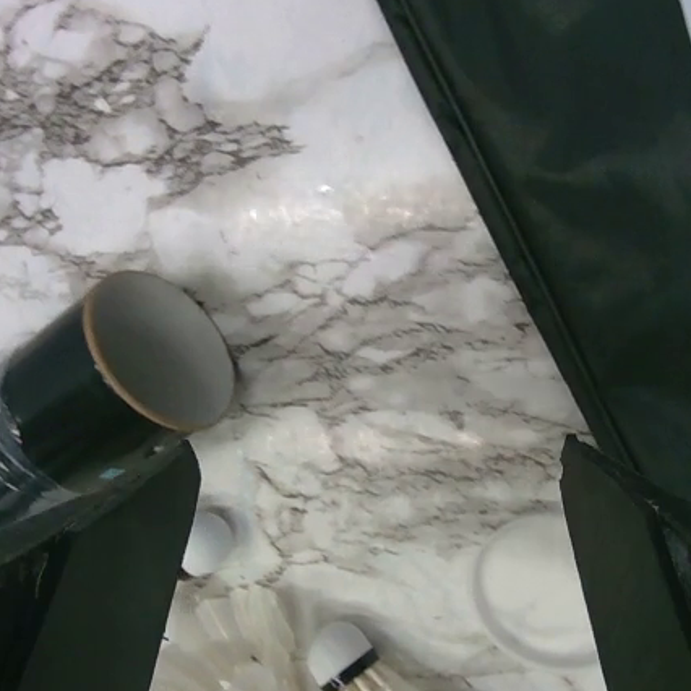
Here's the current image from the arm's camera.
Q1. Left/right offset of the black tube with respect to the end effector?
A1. Looks like 85 mm left.

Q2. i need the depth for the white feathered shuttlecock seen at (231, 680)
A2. It's roughly 308 mm from the lens.

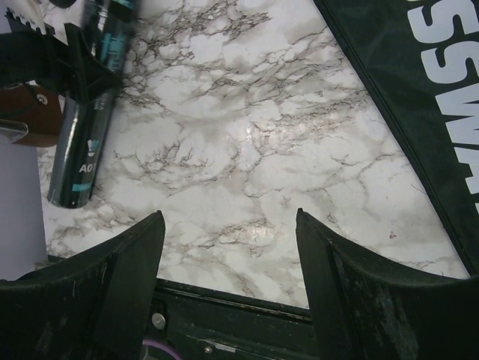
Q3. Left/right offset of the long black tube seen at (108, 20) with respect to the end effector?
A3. Looks like 183 mm left.

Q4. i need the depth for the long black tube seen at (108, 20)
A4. It's roughly 421 mm from the lens.

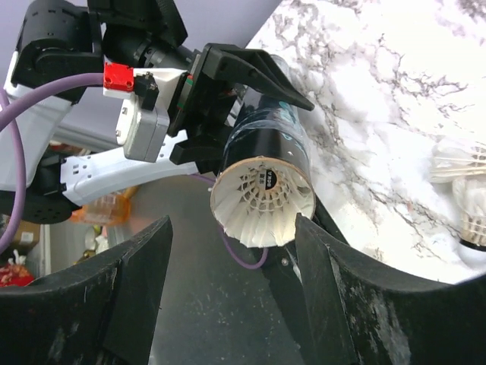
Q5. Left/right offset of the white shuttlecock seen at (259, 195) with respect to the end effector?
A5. Looks like 16 mm right.

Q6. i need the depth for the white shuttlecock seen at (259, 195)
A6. It's roughly 201 mm from the lens.

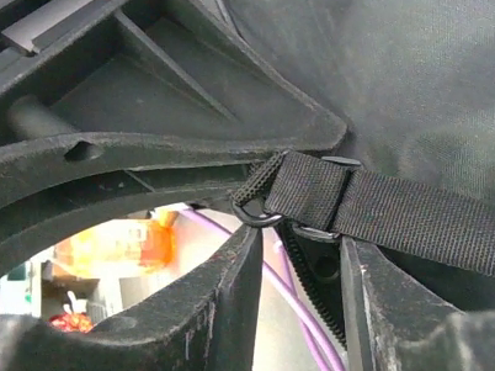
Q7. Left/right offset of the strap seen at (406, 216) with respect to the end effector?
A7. Looks like 29 mm right.

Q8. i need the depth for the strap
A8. It's roughly 130 mm from the lens.

